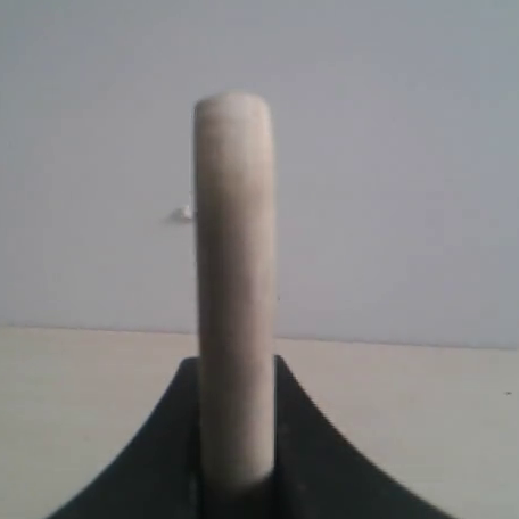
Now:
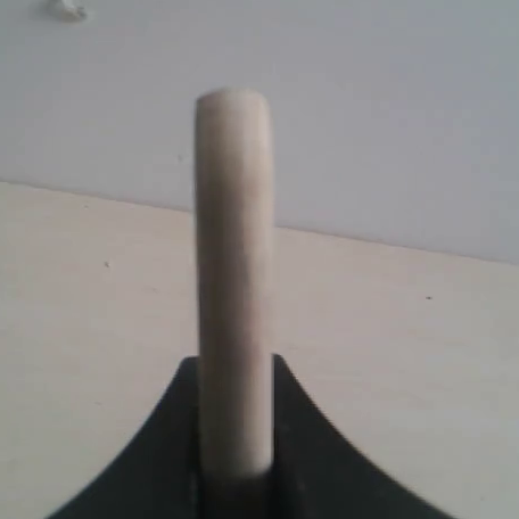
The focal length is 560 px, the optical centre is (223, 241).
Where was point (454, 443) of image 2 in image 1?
out of view
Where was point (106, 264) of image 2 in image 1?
hidden
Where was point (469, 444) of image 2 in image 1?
out of view
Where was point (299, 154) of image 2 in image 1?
[380, 282]
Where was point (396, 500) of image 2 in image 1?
on the gripper
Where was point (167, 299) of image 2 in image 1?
hidden
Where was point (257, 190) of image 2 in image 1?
moved
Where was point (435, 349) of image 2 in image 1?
[515, 434]
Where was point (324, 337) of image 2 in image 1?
[415, 429]
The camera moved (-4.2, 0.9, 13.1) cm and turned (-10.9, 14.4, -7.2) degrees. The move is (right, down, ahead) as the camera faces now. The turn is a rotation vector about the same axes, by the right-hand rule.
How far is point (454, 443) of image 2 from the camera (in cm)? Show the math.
Same point in image 1: out of view, so can't triangulate
Depth: about 29.3 cm
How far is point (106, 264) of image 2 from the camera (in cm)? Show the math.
Same point in image 1: hidden, so can't triangulate
Depth: about 34.4 cm
